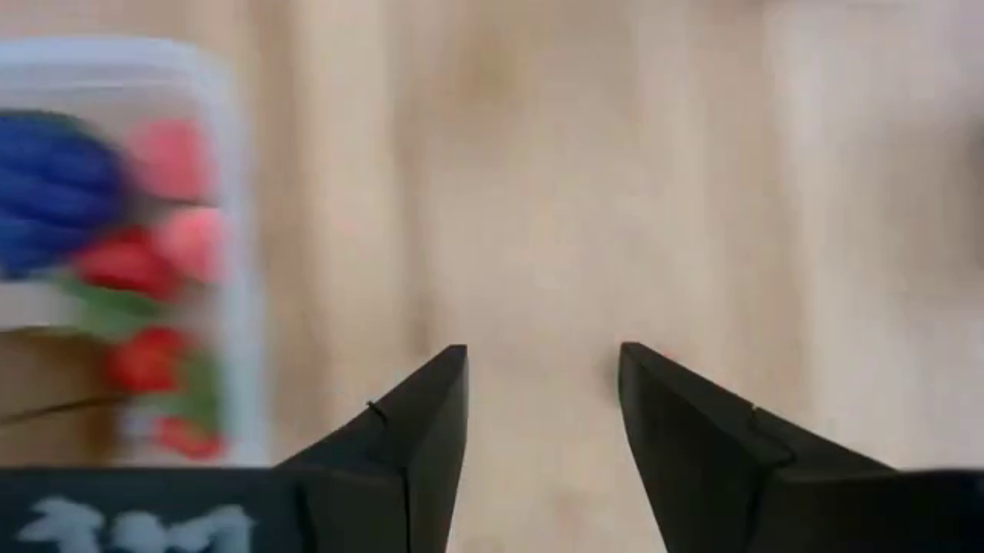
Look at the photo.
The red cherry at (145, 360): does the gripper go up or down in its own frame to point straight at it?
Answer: Down
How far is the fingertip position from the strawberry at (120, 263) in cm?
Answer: 17.2 centimetres
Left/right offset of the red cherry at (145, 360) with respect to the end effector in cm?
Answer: Left by 14.6 centimetres
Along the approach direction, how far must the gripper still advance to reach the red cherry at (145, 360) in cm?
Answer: 7.2 centimetres
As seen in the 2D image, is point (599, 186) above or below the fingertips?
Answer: Above
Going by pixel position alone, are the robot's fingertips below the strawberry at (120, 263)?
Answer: Yes
